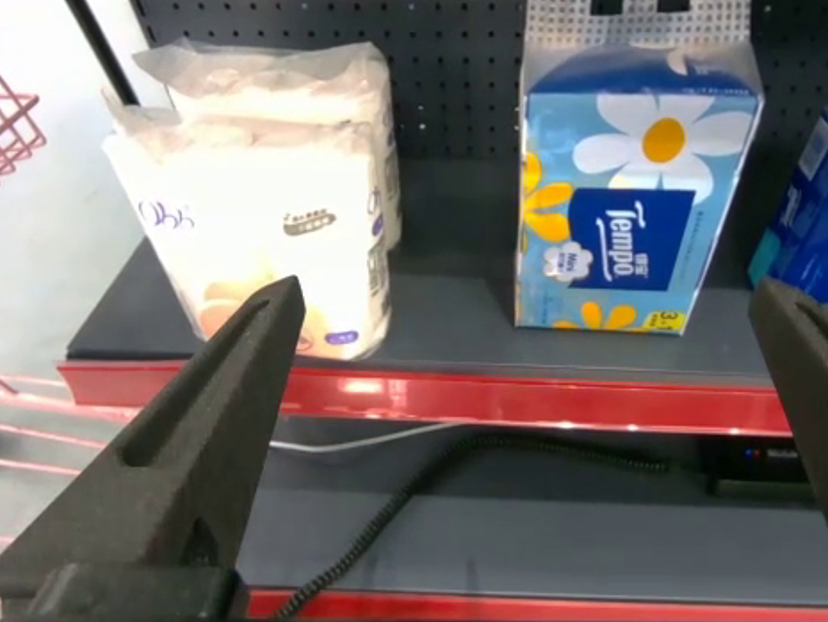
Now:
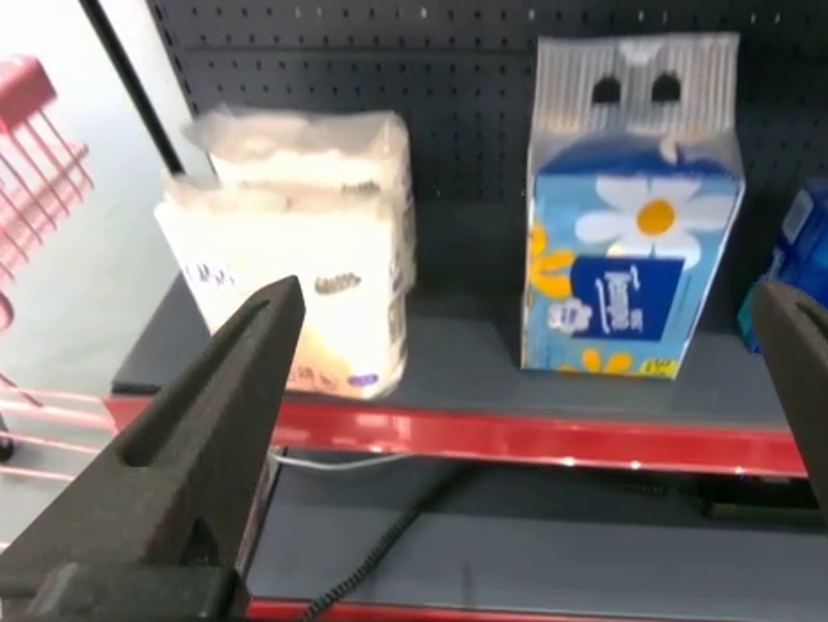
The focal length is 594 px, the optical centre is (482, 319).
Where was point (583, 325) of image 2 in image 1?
[582, 272]
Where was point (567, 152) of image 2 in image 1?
[563, 66]
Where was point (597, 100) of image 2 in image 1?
[596, 13]
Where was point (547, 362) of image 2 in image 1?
[543, 317]
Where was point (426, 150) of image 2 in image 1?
[410, 99]
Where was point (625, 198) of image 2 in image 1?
[629, 119]
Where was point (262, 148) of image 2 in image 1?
[226, 81]
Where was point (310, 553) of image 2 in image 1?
[296, 538]
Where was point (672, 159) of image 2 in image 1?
[681, 72]
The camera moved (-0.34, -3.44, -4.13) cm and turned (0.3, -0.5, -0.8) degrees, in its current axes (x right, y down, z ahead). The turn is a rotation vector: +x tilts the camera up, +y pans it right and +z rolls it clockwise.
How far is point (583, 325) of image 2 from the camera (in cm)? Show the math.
Match in image 1: (582, 272)
Lens distortion: small
Corrected for the turn = (582, 272) rotated by (-0.3, 0.5, 0.8) degrees = (588, 276)
Parallax in y = 276 − 325 = -49 px
Pixels from centre = 276 − 319 = -43 px
Depth = (focal length × move down − pixels from centre × move ahead) / parallax = (594 × (-3.44) − (-43) × (-4.13)) / (-49) = (-2043.36 − 177.59) / (-49) = -2220.95 / (-49) = 45.3 cm
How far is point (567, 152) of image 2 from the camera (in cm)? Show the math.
Match in image 1: (563, 66)
Lens distortion: small
Corrected for the turn = (563, 66) rotated by (-0.3, 0.5, 0.8) degrees = (572, 71)
Parallax in y = 71 − 152 = -81 px
Pixels from centre = 71 − 319 = -248 px
Depth = (focal length × move down − pixels from centre × move ahead) / parallax = (594 × (-3.44) − (-248) × (-4.13)) / (-81) = (-2043.36 − 1024.24) / (-81) = -3067.6 / (-81) = 37.9 cm
